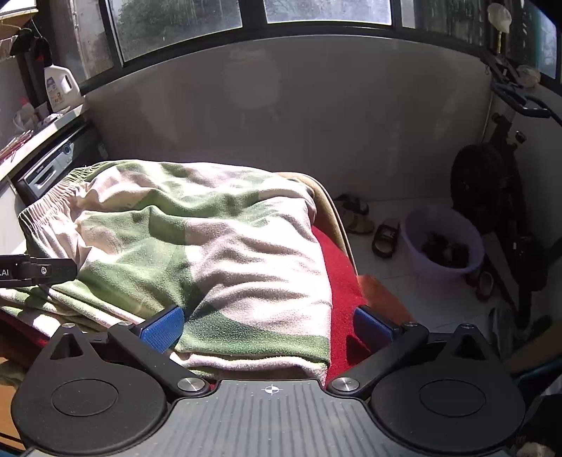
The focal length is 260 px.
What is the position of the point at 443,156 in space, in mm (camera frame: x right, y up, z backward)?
(1044, 517, -1258)

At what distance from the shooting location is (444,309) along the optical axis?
3.189 feet

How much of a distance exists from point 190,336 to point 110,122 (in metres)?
1.447

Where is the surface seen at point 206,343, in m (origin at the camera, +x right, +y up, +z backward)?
(-0.031, -0.050, -0.123)

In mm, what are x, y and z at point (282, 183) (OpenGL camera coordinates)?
(14, 58, -249)

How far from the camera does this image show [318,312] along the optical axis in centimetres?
12.8

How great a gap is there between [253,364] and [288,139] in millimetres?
1291

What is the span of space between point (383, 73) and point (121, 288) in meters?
1.360

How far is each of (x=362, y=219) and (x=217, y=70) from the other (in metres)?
1.069

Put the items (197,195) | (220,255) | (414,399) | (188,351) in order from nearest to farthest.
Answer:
(414,399) < (188,351) < (220,255) < (197,195)

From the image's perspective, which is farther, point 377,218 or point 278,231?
point 377,218

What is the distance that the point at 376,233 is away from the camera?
128.7 cm

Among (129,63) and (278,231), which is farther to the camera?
(129,63)

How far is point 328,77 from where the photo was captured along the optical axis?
1029 mm

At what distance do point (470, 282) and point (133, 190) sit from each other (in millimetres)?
1382

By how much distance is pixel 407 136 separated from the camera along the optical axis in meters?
1.207

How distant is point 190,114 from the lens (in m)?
1.142

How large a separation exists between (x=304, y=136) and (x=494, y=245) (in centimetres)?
117.8

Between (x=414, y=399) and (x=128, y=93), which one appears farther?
(x=128, y=93)

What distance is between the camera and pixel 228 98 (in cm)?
109.8

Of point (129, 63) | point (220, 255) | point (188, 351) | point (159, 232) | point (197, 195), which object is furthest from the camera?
point (129, 63)

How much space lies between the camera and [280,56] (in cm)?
96.6

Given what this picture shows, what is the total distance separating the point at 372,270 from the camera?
1.188 meters
